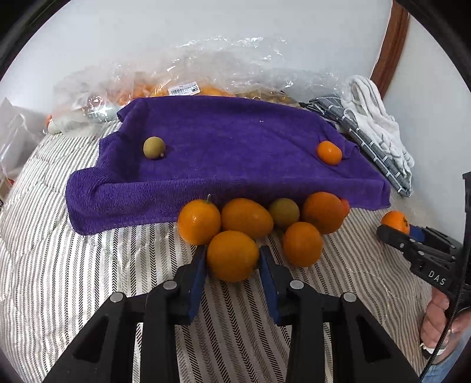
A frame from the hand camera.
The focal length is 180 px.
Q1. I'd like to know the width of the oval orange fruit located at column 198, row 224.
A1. roughly 3.0 cm

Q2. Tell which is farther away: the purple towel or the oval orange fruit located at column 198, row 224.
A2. the purple towel

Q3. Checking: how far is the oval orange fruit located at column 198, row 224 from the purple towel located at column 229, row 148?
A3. roughly 12.9 cm

